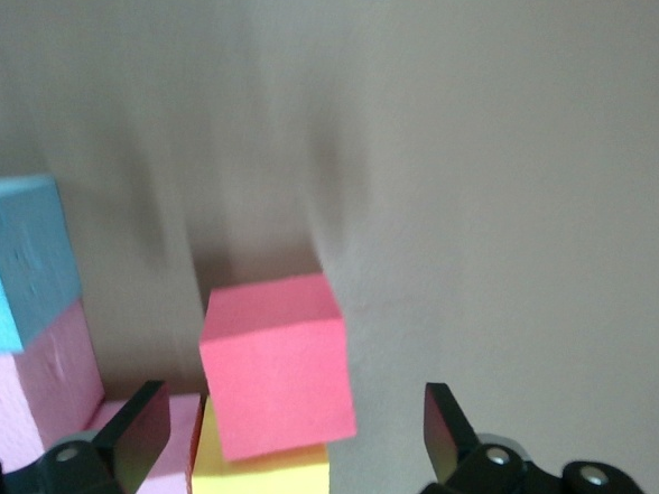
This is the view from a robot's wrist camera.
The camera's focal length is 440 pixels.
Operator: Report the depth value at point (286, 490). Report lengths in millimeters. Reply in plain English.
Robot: The image puts point (286, 490) at a depth of 187 millimetres.
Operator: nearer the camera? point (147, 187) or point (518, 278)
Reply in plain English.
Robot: In the comparison between point (147, 187) and point (518, 278), the closer to the camera is point (147, 187).
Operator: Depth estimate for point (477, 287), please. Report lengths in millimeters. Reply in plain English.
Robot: In this image, the depth of point (477, 287) is roughly 253 millimetres.
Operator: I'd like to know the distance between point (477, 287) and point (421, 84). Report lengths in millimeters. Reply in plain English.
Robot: The actual distance between point (477, 287) and point (421, 84) is close to 118 millimetres.
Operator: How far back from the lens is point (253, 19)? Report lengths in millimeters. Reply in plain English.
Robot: The camera depth at point (253, 19) is 198 millimetres.
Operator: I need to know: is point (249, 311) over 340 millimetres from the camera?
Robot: no
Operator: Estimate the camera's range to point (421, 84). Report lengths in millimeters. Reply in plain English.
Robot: The depth of point (421, 84) is 217 millimetres.
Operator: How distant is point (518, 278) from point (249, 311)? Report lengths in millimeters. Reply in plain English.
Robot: In the real scene, point (249, 311) and point (518, 278) are separated by 160 millimetres, point to point.
